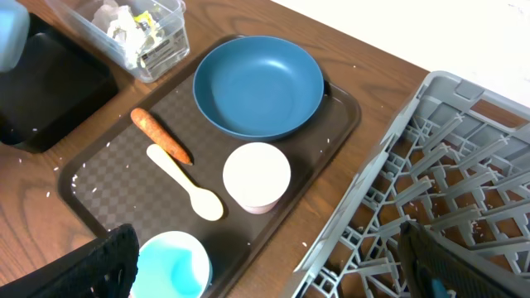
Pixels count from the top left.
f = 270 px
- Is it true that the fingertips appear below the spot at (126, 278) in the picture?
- No.
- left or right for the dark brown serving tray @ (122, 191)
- For the dark brown serving tray @ (122, 191), it's left.
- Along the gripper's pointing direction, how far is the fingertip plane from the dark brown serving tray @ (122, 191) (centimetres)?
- About 24.8 cm, forward only.
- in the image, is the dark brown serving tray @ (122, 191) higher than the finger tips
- Yes.
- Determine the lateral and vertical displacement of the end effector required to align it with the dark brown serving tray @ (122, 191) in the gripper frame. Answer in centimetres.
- The in-plane displacement from the gripper axis to the dark brown serving tray @ (122, 191) amounts to 20.2 cm left and 14.5 cm down.
